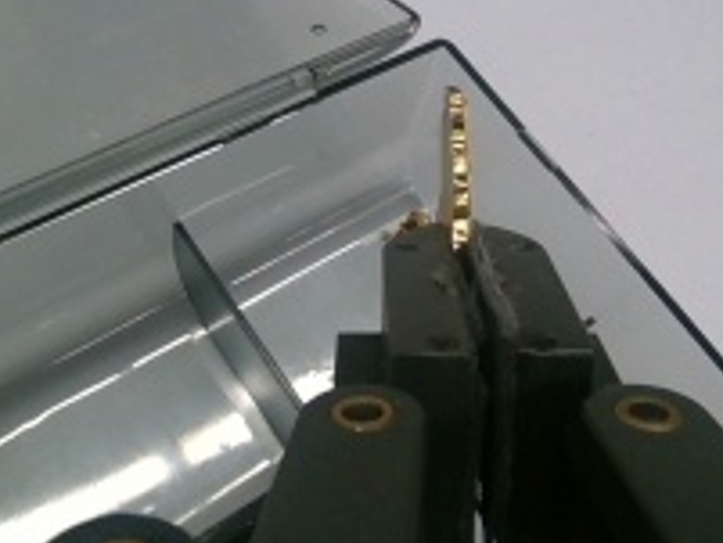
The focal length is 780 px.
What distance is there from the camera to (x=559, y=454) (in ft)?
0.261

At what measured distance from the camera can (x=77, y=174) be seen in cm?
13.1

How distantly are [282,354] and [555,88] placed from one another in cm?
11.2

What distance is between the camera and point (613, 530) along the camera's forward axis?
65 mm

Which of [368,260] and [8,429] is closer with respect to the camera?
[8,429]

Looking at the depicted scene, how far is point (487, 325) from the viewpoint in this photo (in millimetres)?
88

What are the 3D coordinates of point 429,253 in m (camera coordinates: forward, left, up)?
(0.102, -0.009, 0.002)

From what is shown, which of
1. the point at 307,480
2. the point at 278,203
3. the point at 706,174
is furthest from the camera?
the point at 706,174

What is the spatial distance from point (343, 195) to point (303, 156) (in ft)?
0.076

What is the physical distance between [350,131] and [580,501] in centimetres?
10.3

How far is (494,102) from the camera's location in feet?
0.497

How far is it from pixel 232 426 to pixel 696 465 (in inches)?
4.20

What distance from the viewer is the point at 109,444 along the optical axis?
0.492ft

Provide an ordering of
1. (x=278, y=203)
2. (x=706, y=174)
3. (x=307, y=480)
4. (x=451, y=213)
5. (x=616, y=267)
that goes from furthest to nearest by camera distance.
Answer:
(x=706, y=174)
(x=278, y=203)
(x=616, y=267)
(x=451, y=213)
(x=307, y=480)

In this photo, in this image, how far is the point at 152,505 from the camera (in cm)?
14.6

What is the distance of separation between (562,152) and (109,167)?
12.3 centimetres

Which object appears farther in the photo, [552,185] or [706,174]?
[706,174]

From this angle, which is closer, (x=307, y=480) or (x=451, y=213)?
(x=307, y=480)

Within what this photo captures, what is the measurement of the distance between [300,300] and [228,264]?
1.7 cm

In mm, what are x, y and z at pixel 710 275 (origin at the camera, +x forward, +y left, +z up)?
(198, -90, -1)

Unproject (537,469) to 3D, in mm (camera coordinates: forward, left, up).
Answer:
(80, -18, -20)

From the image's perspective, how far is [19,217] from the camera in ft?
0.413

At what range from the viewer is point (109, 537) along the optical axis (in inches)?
2.43
